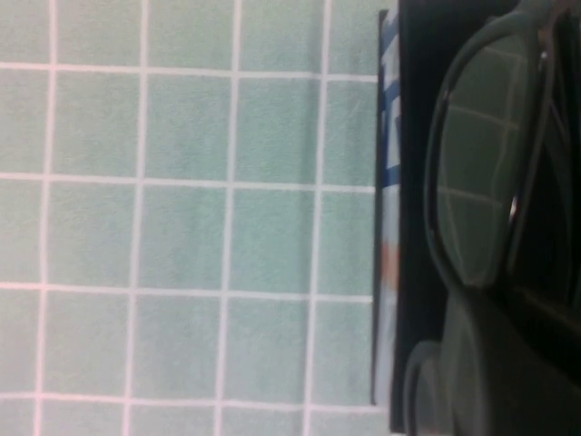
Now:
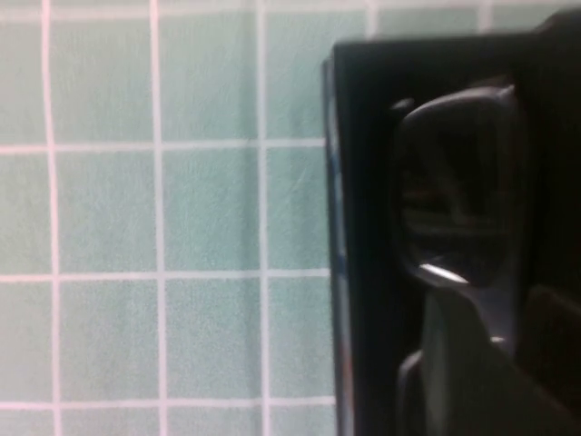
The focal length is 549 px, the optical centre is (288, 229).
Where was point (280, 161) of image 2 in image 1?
[339, 93]
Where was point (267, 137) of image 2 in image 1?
[329, 72]
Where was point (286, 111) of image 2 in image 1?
[346, 50]
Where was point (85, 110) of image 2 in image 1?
[175, 39]
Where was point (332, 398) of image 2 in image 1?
[370, 297]
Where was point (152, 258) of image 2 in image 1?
[223, 169]
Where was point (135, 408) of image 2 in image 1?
[201, 296]
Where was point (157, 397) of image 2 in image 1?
[220, 289]
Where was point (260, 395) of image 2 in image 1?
[308, 292]
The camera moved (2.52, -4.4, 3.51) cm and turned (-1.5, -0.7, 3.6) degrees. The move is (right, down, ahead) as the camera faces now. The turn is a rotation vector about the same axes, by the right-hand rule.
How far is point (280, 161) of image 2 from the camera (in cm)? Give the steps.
In image 1: (339, 93)
Lens distortion: small
With the camera's turn undone = (339, 93) rotated by (1.5, 0.7, -3.6) degrees = (337, 74)
Shift in y = 74 − 161 = -87 px
Pixels from centre = 74 − 229 = -155 px
Depth = (focal length × move down − pixels from centre × move ahead) / shift = (549 × (-4.4) − (-155) × 3.51) / (-87) = (-2415.6 − (-544.05)) / (-87) = -1871.55 / (-87) = 21.5 cm
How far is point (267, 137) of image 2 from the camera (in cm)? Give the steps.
In image 1: (329, 72)
Lens distortion: small
With the camera's turn undone = (329, 72) rotated by (1.5, 0.7, -3.6) degrees = (326, 54)
Shift in y = 54 − 137 = -83 px
Pixels from centre = 54 − 229 = -175 px
Depth = (focal length × move down − pixels from centre × move ahead) / shift = (549 × (-4.4) − (-175) × 3.51) / (-83) = (-2415.6 − (-614.25)) / (-83) = -1801.35 / (-83) = 21.7 cm
